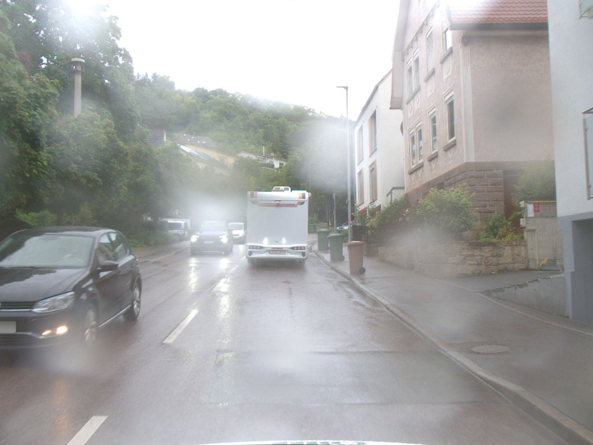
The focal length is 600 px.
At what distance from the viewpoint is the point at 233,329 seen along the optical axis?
885 cm

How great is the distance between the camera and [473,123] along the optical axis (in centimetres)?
1869

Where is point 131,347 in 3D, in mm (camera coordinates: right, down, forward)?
(-2033, 1464, 7341)

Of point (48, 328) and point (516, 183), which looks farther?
point (516, 183)

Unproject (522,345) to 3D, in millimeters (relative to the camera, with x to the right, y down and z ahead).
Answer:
(2691, 1401, 7179)

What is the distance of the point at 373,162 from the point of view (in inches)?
1512

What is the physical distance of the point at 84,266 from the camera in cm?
718

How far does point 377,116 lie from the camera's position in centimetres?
3606

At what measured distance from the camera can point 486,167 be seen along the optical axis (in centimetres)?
1855

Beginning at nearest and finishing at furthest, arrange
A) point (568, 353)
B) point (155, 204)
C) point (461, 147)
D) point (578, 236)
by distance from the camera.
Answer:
point (568, 353) < point (578, 236) < point (461, 147) < point (155, 204)

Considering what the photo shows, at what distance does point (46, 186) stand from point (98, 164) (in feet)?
6.82

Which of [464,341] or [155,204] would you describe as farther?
[155,204]

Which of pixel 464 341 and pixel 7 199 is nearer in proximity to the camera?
pixel 464 341

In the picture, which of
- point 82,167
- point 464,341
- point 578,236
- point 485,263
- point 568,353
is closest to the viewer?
point 568,353

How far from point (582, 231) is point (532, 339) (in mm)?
5503

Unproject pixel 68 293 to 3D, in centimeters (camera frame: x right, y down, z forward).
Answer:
(-272, 81, 711)

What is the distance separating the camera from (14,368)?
676cm

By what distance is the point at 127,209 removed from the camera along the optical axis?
3249 centimetres

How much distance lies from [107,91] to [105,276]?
33.4 metres

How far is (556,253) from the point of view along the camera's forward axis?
15.4 m

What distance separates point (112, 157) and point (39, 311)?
1470 centimetres

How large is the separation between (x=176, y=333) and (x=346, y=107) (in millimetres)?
24194

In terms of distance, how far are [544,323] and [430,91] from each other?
50.6 ft
